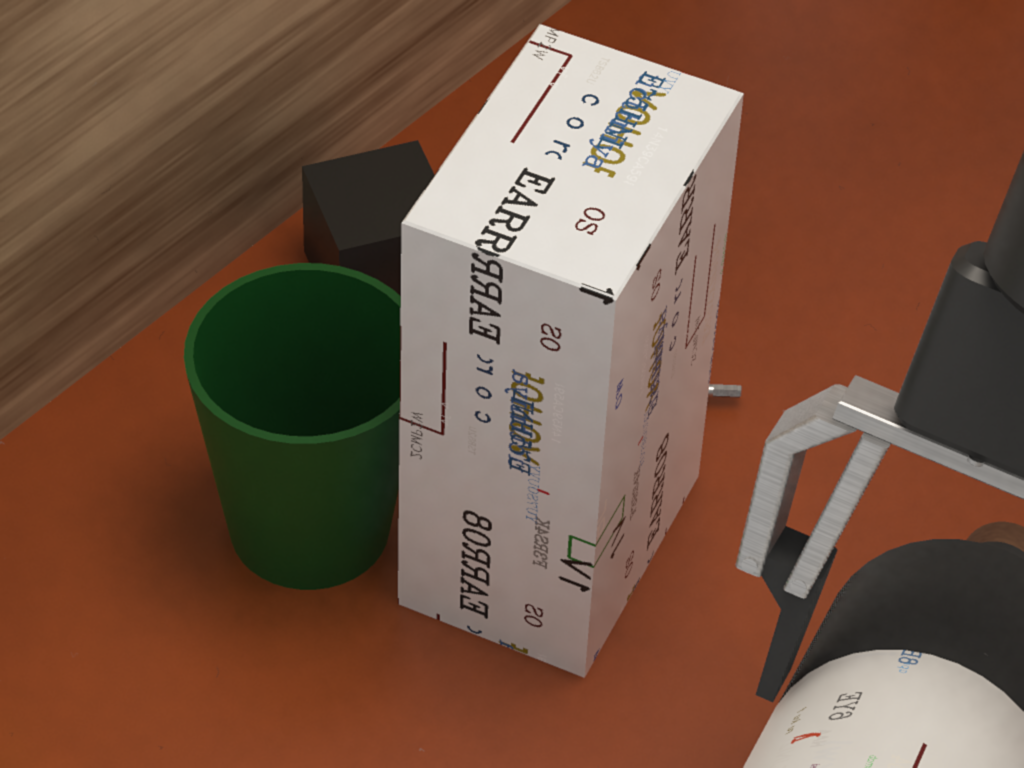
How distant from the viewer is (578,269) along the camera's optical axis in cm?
92.8

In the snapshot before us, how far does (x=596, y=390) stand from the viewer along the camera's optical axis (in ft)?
3.125

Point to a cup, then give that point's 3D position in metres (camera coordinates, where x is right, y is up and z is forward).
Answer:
(301, 383), at (-0.071, 0.000, 1.085)

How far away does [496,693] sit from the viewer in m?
1.053

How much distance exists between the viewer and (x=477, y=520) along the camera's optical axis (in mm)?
1023

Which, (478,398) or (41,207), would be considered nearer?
(478,398)

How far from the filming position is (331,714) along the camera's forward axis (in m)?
1.045

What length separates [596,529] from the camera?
0.999 metres

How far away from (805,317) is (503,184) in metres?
0.247

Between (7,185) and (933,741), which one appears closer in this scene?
(933,741)

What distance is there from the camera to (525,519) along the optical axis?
39.83 inches

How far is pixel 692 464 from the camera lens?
3.608ft

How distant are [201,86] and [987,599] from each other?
1.088 ft

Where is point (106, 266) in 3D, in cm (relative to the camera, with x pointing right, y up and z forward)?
(-14.0, 4.1, 111.3)

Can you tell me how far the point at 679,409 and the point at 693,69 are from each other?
24.2 cm

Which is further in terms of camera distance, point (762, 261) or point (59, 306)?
point (762, 261)

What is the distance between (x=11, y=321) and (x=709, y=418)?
9.65 inches

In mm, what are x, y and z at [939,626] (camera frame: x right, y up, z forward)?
(123, -70, 931)
